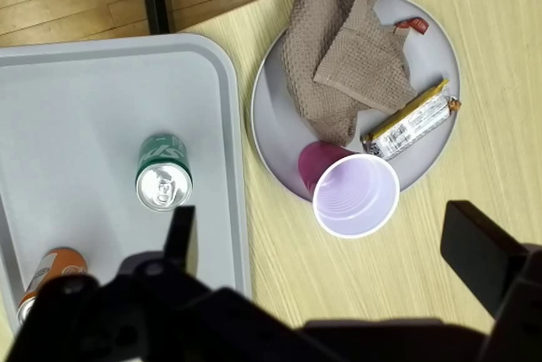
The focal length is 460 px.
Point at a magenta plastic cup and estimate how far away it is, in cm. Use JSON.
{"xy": [349, 191], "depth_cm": 54.0}
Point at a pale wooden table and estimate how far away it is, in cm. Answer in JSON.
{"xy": [537, 105], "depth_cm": 60.5}
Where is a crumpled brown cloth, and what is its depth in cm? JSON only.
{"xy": [351, 56], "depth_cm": 47.3}
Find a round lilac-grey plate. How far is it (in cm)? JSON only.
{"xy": [430, 66], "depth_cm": 55.7}
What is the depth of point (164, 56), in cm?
51.2
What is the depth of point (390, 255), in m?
0.643
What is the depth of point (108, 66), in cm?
50.7
